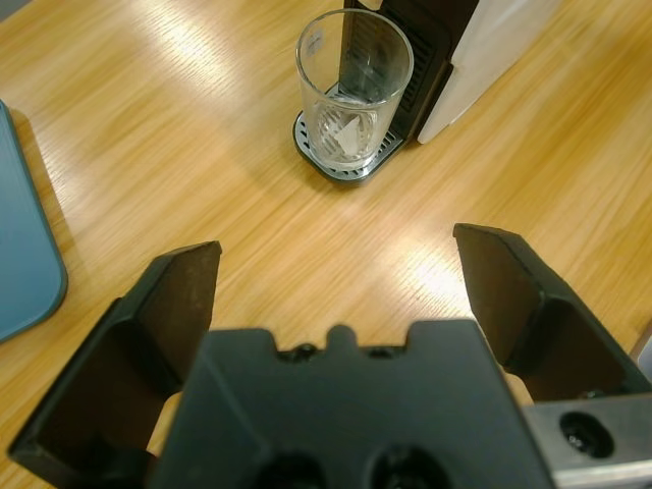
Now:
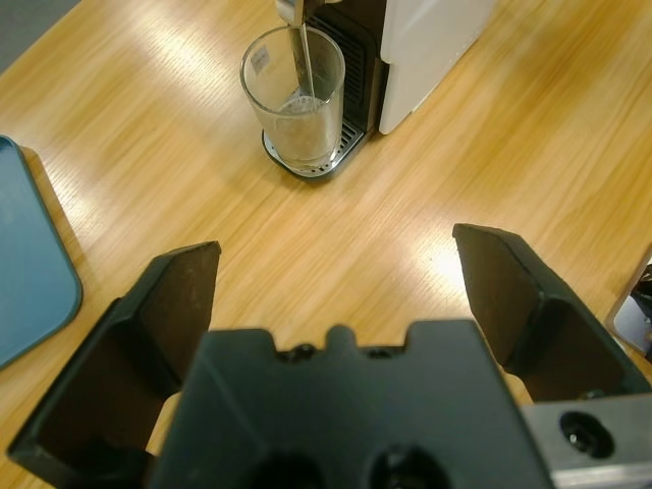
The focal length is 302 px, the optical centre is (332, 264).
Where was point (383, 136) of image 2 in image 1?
[420, 145]
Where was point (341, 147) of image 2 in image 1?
[379, 152]
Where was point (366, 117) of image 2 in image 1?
[411, 123]
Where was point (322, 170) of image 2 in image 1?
[355, 173]
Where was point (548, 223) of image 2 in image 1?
[578, 254]
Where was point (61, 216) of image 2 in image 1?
[49, 193]
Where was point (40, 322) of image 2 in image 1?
[13, 313]
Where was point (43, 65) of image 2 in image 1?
[47, 23]
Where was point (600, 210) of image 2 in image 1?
[627, 246]
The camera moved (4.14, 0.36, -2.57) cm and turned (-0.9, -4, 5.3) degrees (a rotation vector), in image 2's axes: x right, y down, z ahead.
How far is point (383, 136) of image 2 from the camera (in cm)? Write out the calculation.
In image 1: (420, 145)
Lens distortion: small
Corrected for the turn = (420, 145) rotated by (0.9, 4, -5.3) degrees = (432, 128)
Parallax in x = 432 - 383 = 49 px
Pixels from centre = 432 - 332 = 100 px
Depth = (focal length * move right - pixels from centre * move ahead) / parallax = (302 * 4.14 - 100 * (-2.57)) / 49 = (1250.28 - (-257)) / 49 = 1507.28 / 49 = 30.8 cm
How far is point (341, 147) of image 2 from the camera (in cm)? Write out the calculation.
In image 1: (379, 152)
Lens distortion: small
Corrected for the turn = (379, 152) rotated by (0.9, 4, -5.3) degrees = (390, 140)
Parallax in x = 390 - 341 = 49 px
Pixels from centre = 390 - 332 = 58 px
Depth = (focal length * move right - pixels from centre * move ahead) / parallax = (302 * 4.14 - 58 * (-2.57)) / 49 = (1250.28 - (-149.06)) / 49 = 1399.34 / 49 = 28.6 cm
